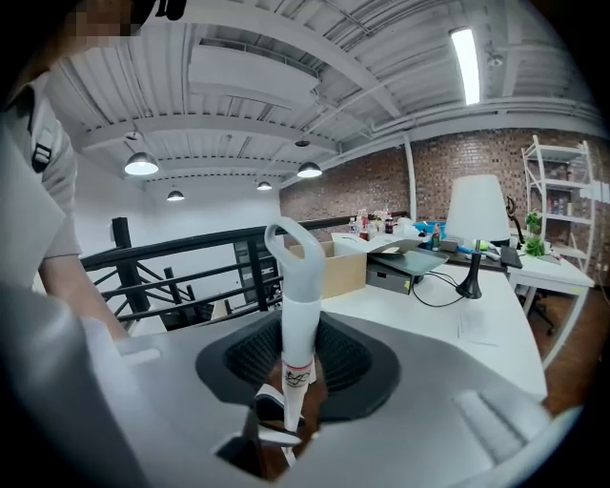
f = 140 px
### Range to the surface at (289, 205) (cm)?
That's 652.1 centimetres.

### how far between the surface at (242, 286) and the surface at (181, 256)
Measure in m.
Approximately 2.969 metres.

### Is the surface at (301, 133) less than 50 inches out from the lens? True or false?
false

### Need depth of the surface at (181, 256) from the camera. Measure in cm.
Depth: 459.4 centimetres.

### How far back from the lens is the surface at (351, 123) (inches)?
Around 93.0 inches.

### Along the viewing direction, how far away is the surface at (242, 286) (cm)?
It's about 635.9 centimetres away.

